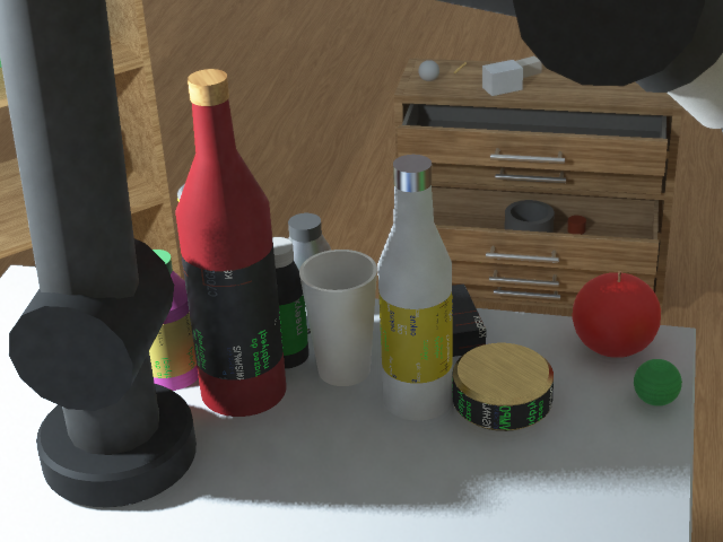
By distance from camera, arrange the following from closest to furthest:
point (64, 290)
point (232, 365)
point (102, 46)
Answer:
point (102, 46) < point (64, 290) < point (232, 365)

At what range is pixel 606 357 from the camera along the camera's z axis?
1169mm

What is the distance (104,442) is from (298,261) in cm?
26.1

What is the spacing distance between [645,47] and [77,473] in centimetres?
56.7

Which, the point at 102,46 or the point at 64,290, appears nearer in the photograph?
the point at 102,46

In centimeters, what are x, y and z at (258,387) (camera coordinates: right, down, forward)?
(-8.8, 10.0, 110.8)

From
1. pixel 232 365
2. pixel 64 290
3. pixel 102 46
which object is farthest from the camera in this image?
pixel 232 365

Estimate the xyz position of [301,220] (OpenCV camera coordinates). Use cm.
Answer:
(-5.5, -4.6, 118.8)

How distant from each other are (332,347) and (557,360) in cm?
20.6

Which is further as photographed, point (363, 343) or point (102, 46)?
point (363, 343)

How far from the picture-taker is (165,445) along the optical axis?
1.04 m

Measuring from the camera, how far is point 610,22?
683 mm

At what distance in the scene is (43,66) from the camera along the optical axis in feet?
2.78

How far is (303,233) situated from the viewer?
3.857 ft

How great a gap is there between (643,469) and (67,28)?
1.837 ft

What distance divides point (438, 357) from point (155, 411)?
0.773ft

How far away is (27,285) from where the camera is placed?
4.297 ft

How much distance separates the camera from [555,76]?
2.65m

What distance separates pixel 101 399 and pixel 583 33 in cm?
48.0

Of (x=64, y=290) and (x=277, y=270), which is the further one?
(x=277, y=270)

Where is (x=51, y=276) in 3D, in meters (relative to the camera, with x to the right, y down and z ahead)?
(-0.226, 0.004, 0.944)

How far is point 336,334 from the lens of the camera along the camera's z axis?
43.78 inches

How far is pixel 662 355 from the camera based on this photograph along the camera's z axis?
116.8cm
